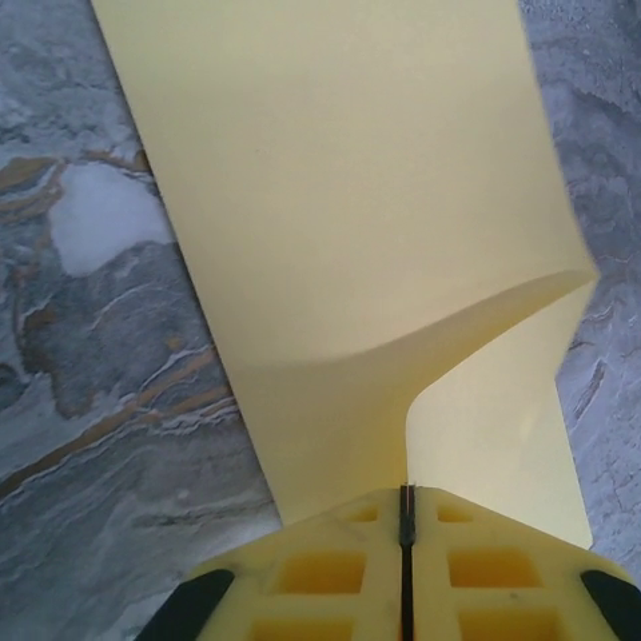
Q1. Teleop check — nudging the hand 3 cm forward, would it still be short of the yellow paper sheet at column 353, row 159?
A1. Yes

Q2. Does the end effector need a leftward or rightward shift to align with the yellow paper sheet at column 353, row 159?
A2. left

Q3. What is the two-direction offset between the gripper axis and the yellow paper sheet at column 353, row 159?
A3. Left: 1.3 cm, up: 5.3 cm

